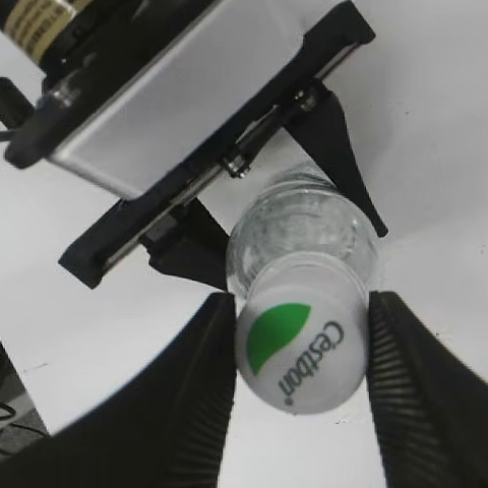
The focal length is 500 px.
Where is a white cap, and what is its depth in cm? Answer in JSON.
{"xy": [302, 320], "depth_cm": 10.9}
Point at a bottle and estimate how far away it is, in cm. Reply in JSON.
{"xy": [293, 236], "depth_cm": 16.9}
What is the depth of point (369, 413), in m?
0.31
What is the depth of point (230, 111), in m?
0.13
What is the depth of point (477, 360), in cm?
31.1
